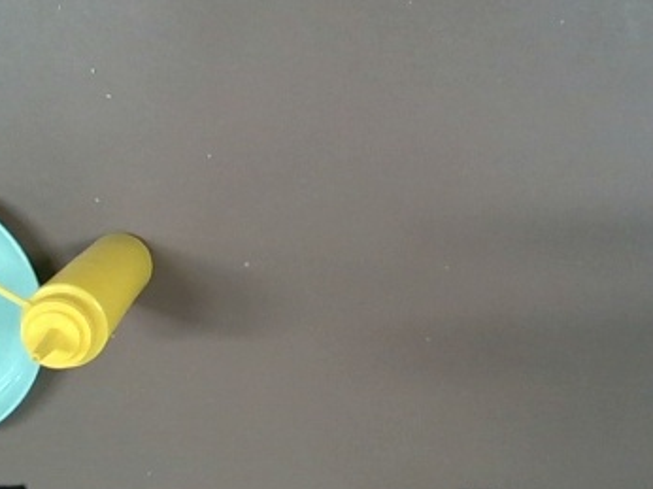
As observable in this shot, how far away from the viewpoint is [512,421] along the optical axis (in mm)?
556

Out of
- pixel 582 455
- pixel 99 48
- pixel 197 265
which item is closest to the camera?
pixel 99 48

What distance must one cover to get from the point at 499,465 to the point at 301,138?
0.953ft

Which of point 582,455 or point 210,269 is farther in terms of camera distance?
point 582,455

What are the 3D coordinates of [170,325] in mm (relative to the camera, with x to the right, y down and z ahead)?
(-115, 60, 533)

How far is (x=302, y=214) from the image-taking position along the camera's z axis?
0.516m

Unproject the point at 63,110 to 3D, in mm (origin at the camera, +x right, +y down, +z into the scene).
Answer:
(-182, -93, 497)

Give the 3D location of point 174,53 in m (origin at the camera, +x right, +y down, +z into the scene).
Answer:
(-0.103, -0.129, 0.491)

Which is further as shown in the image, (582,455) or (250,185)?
(582,455)

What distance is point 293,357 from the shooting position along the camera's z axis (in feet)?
1.773

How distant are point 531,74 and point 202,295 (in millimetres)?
276

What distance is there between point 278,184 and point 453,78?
140mm

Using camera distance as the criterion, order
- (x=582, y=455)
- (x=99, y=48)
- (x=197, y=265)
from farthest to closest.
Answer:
1. (x=582, y=455)
2. (x=197, y=265)
3. (x=99, y=48)

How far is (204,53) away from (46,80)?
0.111 m

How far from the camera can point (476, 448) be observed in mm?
560

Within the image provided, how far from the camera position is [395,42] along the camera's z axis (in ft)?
1.619

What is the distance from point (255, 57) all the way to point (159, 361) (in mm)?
231

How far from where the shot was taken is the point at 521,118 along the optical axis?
507 mm

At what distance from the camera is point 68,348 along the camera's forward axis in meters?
0.375

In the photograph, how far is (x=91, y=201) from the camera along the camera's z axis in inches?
20.12

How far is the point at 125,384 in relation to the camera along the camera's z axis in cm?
54.2

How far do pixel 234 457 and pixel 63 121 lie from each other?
279 millimetres

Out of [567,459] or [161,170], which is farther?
[567,459]
